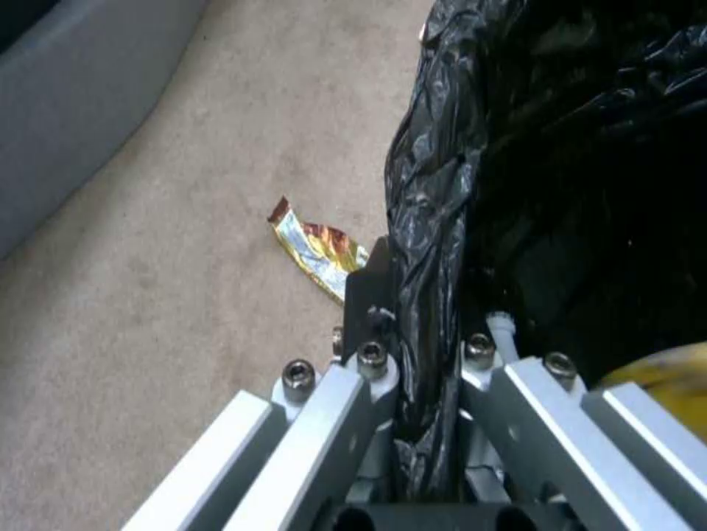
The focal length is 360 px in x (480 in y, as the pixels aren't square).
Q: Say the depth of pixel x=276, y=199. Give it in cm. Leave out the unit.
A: 57.6
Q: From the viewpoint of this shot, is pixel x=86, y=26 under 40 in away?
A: yep
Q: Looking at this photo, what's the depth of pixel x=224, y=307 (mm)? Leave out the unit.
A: 473
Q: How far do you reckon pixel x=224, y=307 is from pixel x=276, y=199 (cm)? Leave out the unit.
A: 16.6
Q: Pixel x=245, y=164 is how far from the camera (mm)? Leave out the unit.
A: 619
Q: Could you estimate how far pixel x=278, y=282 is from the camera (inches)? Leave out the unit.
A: 19.4
